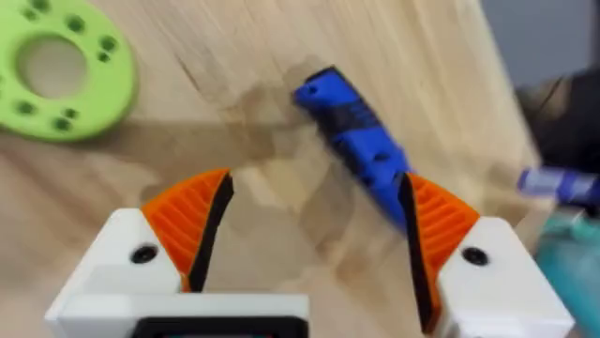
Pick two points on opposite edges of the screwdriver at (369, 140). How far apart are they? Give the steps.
True size ~ 4.6 cm
Opposite edges: (344, 162), (385, 128)
Apparent size = sqrt((385 - 344)**2 + (162 - 128)**2) = 53 px
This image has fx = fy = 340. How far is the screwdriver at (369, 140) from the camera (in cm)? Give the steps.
Distance from the camera = focal length * true size / apparent size = 340 * 4.6 / 53 = 29.5 cm
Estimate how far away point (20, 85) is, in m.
0.20
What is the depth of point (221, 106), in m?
0.27
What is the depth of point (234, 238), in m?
0.28
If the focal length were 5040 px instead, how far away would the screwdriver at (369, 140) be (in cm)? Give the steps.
Distance from the camera = focal length * true size / apparent size = 5040 * 4.6 / 53 = 437.4 cm
